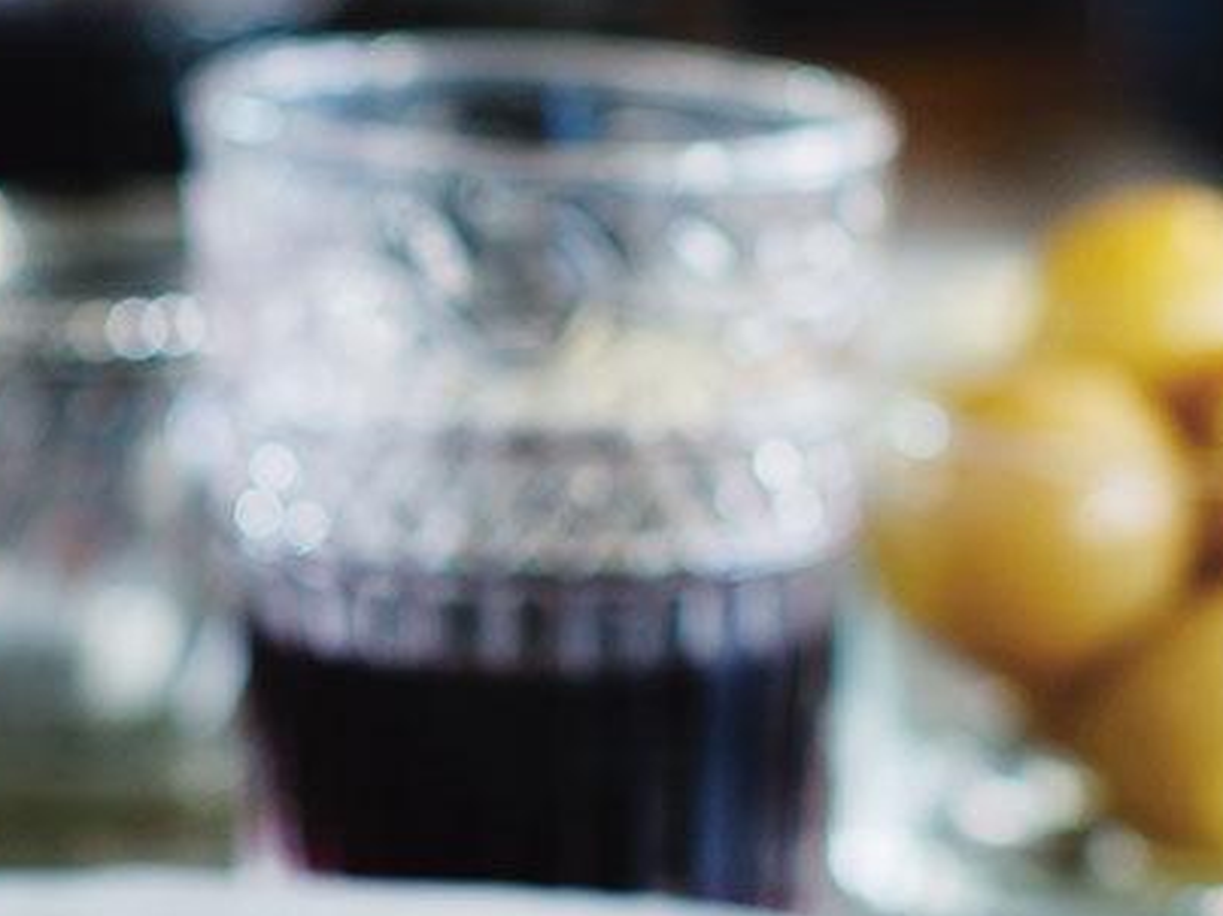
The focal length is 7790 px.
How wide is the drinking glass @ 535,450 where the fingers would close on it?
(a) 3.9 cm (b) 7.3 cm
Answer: b
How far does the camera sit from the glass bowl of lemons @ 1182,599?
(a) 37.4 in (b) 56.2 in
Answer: a
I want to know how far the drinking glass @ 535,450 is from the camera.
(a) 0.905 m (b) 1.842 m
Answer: a
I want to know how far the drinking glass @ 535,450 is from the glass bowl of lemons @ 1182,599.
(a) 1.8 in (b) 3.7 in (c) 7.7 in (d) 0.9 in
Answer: b
